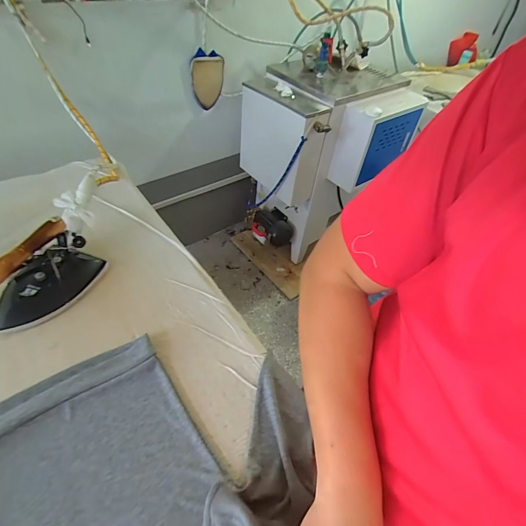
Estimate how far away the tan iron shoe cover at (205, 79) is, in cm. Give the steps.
Endpoints: (211, 51), (208, 110)
True size ≈ 19.2 cm
Size in pixels = sqrt((211 - 208)^2 + (110 - 51)^2) = 59 px
Focal length ≈ 330 px
Depth = focal length * true size / size in pixels = 330 * 19.2 / 59 = 107.4 cm
